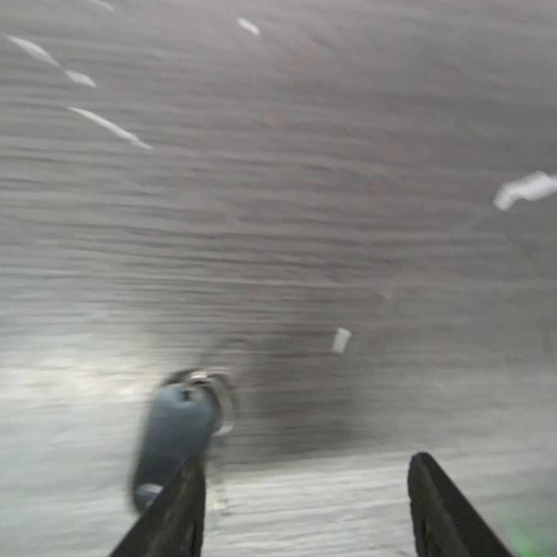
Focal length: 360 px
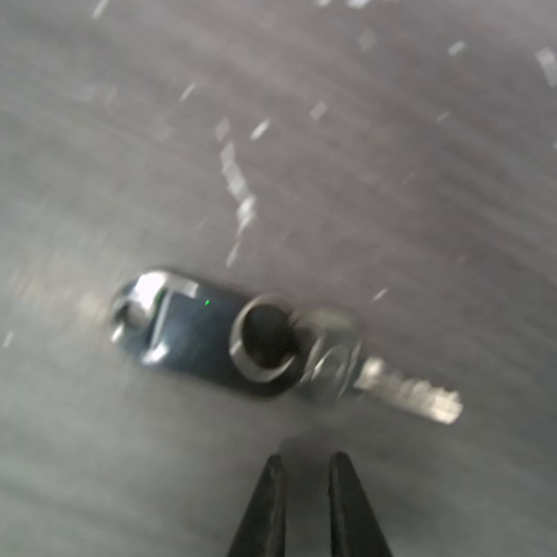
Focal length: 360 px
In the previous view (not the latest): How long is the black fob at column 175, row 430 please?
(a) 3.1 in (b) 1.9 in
b
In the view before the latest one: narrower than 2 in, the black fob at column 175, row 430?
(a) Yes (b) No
a
